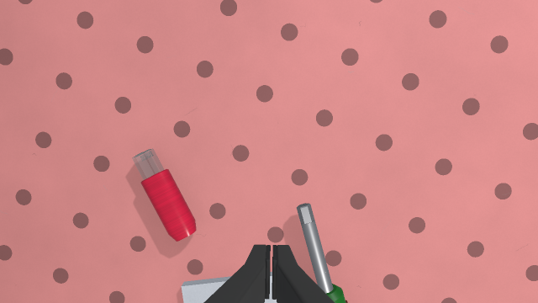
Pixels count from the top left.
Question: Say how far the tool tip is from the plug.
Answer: around 0.087 m

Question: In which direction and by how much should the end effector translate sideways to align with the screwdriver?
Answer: right by 0.027 m

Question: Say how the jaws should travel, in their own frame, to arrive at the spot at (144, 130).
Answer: left by 0.080 m / up by 0.053 m / forward by 0.071 m

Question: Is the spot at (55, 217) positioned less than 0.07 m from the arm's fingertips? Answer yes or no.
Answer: no

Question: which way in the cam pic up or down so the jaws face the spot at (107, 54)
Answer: up

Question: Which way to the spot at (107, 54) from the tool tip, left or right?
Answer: left

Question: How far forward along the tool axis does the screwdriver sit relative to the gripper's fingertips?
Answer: around 0.058 m

